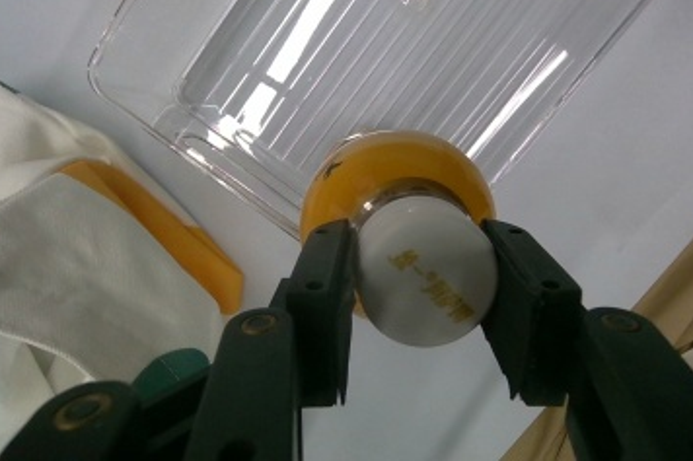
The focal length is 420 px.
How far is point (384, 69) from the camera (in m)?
0.236
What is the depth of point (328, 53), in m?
0.232
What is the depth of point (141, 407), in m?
0.059
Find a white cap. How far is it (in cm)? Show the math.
Pixel: (425, 251)
Edges: (427, 197), (427, 345)
Apparent size = 345 - 197 = 148 px
Real size ≈ 3.2 cm
Distance = focal length · real size / apparent size = 420 · 3.2 / 148 = 9.1 cm
